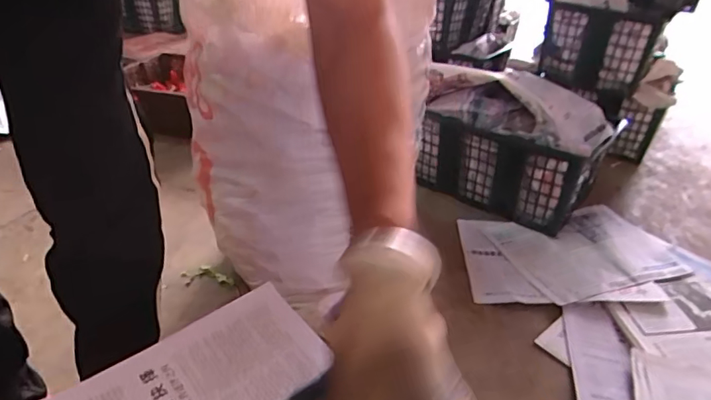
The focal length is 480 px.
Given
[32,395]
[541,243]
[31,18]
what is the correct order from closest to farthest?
[31,18]
[32,395]
[541,243]

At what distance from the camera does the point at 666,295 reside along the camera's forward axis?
87.0 cm

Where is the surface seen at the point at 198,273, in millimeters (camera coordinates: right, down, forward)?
(-289, 137, 909)

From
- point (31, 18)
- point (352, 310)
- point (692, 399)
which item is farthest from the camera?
point (692, 399)

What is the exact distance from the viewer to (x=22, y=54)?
0.425 metres

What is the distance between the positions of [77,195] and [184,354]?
0.172m

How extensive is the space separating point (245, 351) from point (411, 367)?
0.281 m

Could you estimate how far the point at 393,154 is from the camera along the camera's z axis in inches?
11.75

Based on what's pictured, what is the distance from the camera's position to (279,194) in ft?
2.351

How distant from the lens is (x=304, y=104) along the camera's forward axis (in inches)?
24.51

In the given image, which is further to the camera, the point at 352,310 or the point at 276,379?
the point at 276,379

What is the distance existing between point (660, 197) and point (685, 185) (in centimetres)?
6.9

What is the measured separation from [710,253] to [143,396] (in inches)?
44.24

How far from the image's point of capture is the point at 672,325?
0.804 metres

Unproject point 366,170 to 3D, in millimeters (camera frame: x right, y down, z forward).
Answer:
(7, -18, 292)

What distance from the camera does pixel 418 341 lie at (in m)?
0.246

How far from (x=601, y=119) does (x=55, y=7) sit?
1003 millimetres

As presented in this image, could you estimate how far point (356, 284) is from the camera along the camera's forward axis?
0.856 ft

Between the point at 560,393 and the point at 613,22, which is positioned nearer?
the point at 560,393

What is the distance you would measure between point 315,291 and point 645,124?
3.526 ft

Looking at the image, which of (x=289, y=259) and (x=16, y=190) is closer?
(x=289, y=259)

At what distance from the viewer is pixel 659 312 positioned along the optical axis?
0.834 metres

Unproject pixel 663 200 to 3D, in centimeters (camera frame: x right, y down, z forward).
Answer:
(83.2, 0.1, 126.3)
